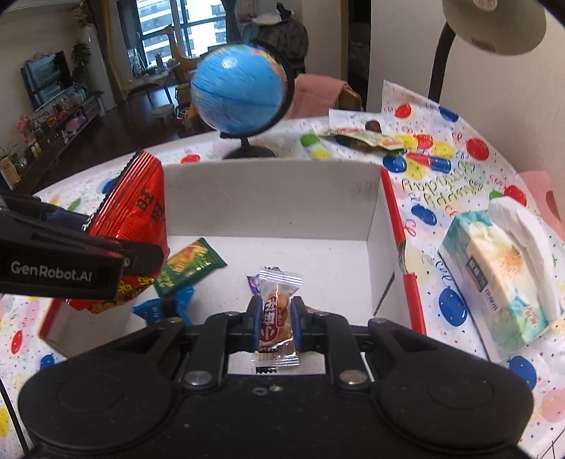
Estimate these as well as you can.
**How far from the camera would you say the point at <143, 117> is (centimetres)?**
278.9

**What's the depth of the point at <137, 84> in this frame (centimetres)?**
256.9

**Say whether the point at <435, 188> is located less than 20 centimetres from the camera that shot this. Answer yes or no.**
No.

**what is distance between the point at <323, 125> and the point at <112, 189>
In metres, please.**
0.475

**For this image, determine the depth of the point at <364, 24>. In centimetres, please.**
299.1

